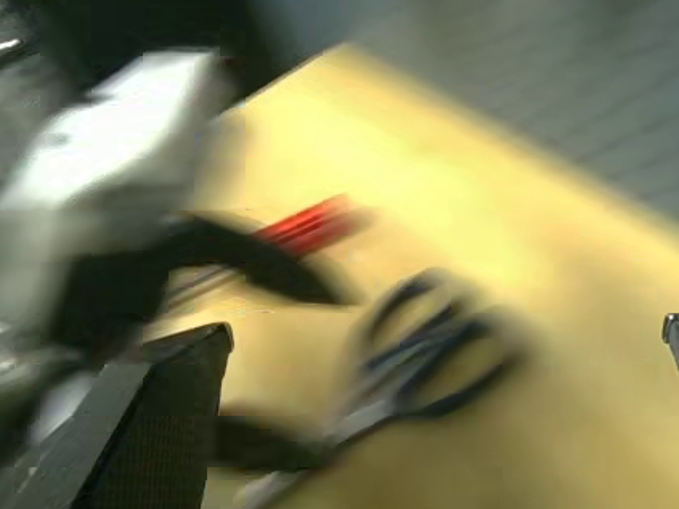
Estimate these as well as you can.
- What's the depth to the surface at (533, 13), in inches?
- 12.9in
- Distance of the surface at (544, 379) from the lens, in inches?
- 12.0in
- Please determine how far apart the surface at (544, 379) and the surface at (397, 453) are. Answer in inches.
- 3.2in
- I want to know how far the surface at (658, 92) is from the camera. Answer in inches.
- 11.2in
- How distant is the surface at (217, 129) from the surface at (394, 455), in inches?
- 7.7in
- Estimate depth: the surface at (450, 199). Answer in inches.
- 16.1in
